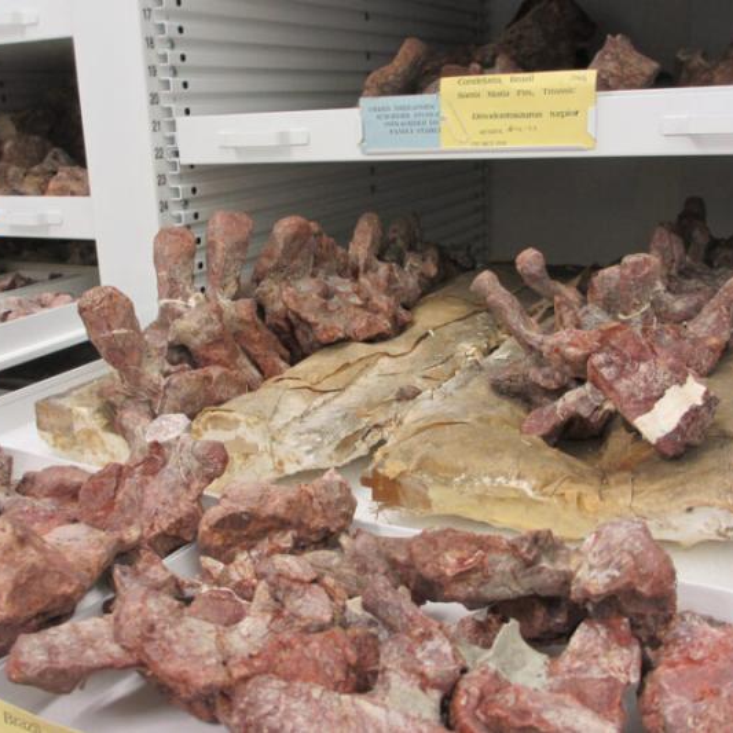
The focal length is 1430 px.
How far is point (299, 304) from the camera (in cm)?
142.3
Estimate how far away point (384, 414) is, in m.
1.286
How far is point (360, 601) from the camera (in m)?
0.992
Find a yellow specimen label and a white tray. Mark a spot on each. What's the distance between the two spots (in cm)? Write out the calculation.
Yellow specimen label: at (519, 110), depth ~ 126.3 cm
White tray: at (616, 128), depth ~ 122.7 cm
Gap in the image plane ~ 8.2 cm
Depth gap = 126.3 - 122.7 = 3.6 cm
Straight-line distance = sqrt(gap in the image plane**2 + depth gap**2) = sqrt(8.2**2 + 3.6**2) = 9.0 cm
